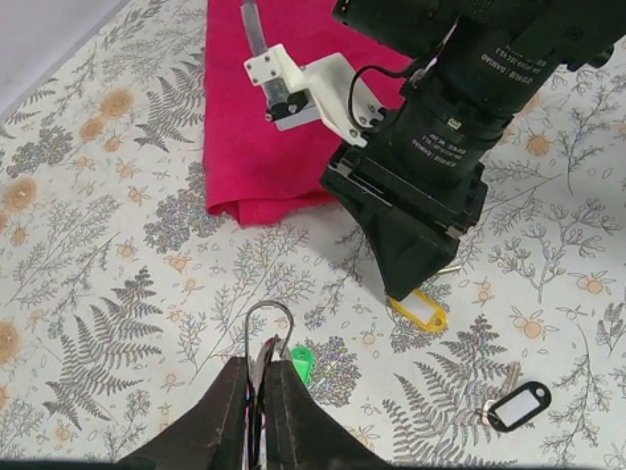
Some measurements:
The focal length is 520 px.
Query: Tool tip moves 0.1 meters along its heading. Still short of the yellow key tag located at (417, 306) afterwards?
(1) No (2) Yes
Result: 2
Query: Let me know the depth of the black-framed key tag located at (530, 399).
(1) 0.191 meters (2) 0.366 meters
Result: 2
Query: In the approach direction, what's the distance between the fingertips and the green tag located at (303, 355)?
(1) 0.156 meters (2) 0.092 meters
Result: 1
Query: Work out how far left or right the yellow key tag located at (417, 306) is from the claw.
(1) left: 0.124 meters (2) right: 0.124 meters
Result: 2
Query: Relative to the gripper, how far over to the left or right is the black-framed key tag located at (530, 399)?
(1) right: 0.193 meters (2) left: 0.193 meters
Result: 1
